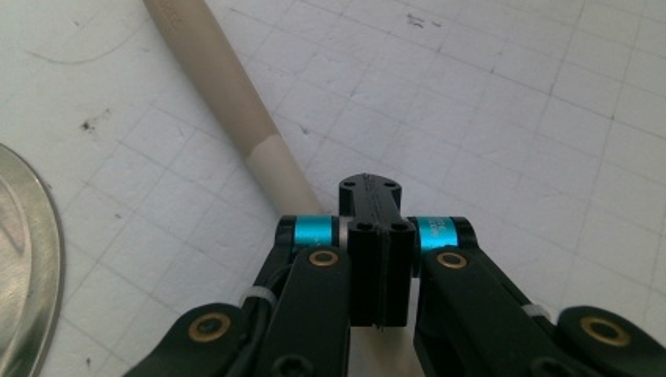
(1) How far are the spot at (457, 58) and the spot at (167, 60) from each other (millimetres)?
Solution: 125 millimetres.
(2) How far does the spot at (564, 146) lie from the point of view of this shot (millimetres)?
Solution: 128 millimetres.
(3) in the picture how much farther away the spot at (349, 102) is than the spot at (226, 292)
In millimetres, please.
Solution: 24 millimetres.
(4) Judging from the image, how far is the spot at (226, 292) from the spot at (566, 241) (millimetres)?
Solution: 116 millimetres.
